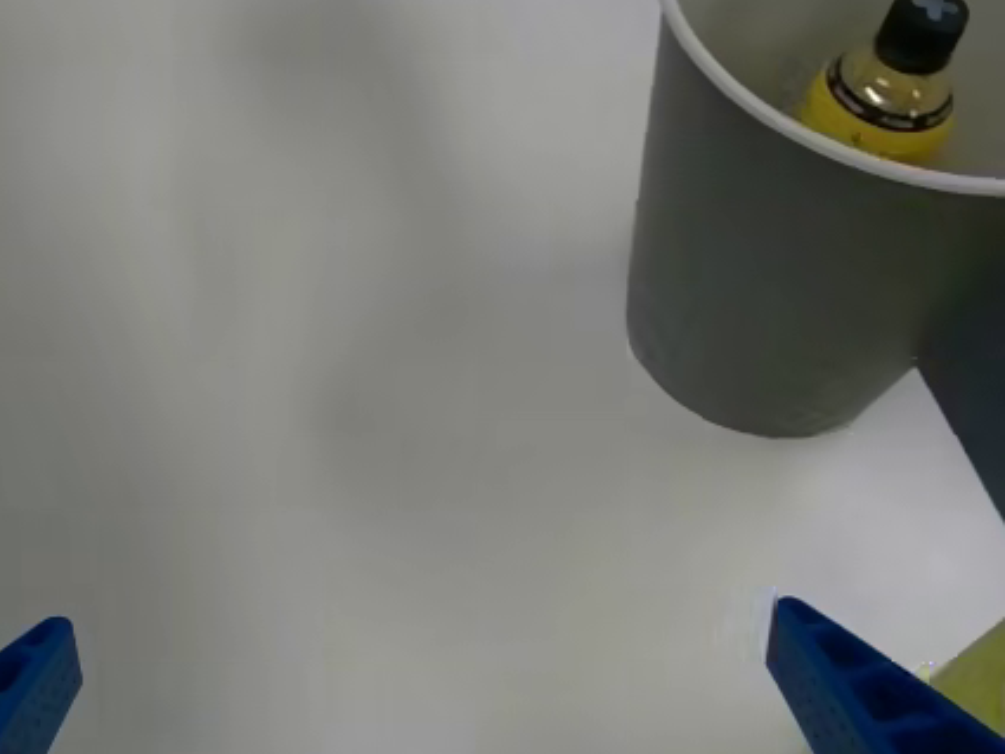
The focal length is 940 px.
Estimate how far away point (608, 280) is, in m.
0.562
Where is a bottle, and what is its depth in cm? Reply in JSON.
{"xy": [897, 93], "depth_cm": 39.0}
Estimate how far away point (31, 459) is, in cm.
50.1
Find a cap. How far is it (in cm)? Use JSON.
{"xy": [921, 31], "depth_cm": 37.0}
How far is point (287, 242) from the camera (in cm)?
58.0
